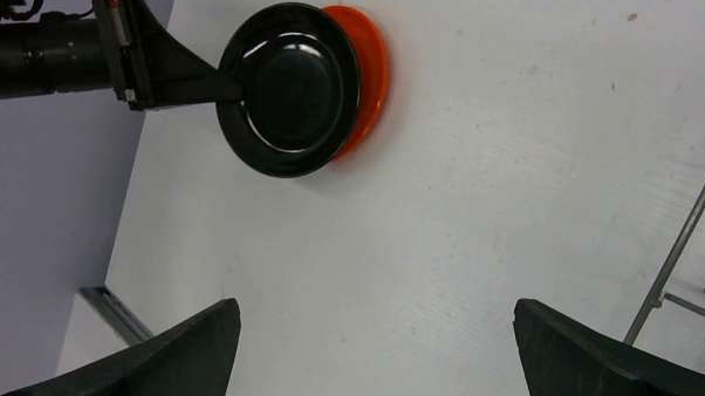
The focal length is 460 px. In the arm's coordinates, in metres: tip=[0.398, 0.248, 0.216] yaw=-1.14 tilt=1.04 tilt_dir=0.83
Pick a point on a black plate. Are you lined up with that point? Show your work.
Black plate: pixel (289, 57)
Where the gripper would land, going straight down: (549, 290)
Gap right in the image ≈ -0.224 m
Gap up in the image ≈ 0.224 m
Image right, in the arm's axes = (cos(yaw), sin(yaw)) = (cos(-1.14), sin(-1.14)) = (0.418, -0.909)
Image up, in the arm's axes = (-sin(yaw), cos(yaw)) = (0.909, 0.418)
Move = gap right × image right + gap up × image up = -0.224 × (0.418, -0.909) + 0.224 × (0.909, 0.418) = (0.110, 0.297) m
New position = tip + move = (0.398, 0.248) + (0.110, 0.297) = (0.508, 0.545) m
Length of the move = √(0.110² + 0.297²) = 0.317 m
Lined up (within 0.02 m)? 0.317 ≥ 0.02, so no
